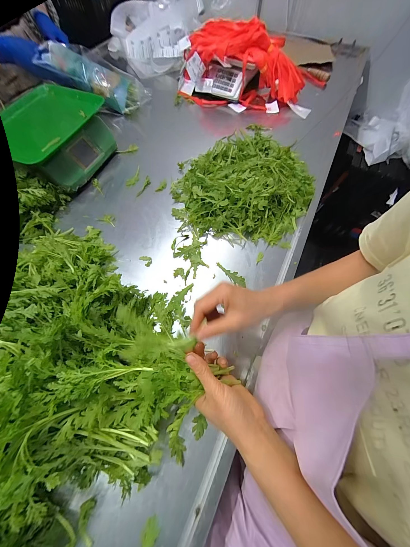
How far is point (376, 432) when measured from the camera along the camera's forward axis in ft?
0.518

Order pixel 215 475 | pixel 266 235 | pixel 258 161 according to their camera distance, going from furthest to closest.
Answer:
pixel 258 161 → pixel 266 235 → pixel 215 475

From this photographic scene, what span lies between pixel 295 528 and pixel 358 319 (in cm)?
20.8

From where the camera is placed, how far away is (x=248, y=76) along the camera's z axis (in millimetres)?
709

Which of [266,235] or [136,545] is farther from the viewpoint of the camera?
[266,235]

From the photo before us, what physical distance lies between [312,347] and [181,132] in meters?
0.860

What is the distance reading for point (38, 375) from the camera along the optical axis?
0.904ft

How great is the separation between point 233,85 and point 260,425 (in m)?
0.925

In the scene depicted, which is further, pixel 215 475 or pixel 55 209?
pixel 55 209

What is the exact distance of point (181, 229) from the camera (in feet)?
1.726

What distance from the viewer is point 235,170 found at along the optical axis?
1.764 ft

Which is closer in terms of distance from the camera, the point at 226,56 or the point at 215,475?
the point at 215,475

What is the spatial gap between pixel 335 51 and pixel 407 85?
1.276 ft

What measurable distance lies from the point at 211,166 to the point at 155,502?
2.218 ft

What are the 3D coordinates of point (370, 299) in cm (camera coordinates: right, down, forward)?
(15.7, 2.5, 20.0)

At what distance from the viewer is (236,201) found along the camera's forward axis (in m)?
0.510

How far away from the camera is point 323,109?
80.9 centimetres

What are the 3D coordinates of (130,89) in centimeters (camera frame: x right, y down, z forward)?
(-23.6, -58.4, 66.9)

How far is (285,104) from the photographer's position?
73.0 cm

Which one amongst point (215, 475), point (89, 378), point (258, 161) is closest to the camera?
point (89, 378)

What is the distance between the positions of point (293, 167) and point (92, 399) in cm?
68.2

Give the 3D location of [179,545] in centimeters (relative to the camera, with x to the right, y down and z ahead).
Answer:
(-3.5, 37.8, 29.3)

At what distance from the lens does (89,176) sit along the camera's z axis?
0.558 metres
